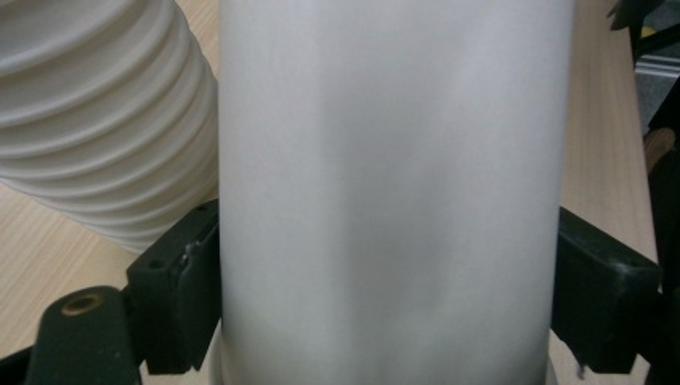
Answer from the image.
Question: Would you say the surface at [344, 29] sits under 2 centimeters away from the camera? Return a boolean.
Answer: false

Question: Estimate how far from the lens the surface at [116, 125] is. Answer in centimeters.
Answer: 10.3

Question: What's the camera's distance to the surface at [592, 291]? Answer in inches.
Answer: 2.5

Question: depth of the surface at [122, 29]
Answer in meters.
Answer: 0.093

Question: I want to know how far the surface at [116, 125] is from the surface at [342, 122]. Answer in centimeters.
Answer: 8.5

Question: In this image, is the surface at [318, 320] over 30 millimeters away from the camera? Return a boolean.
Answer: true

